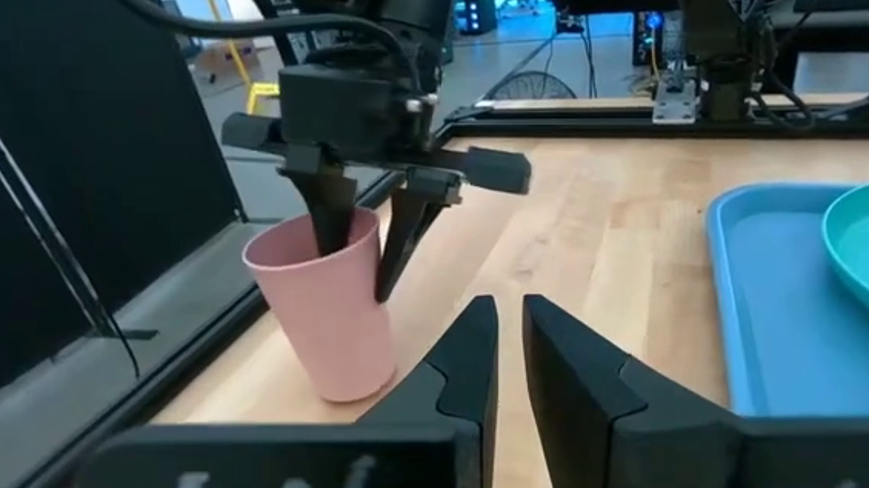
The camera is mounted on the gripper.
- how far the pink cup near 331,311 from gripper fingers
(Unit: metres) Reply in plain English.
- It's 0.186 m.
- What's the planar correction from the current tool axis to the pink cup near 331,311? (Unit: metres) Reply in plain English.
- It's 0.080 m to the left and 0.084 m down.
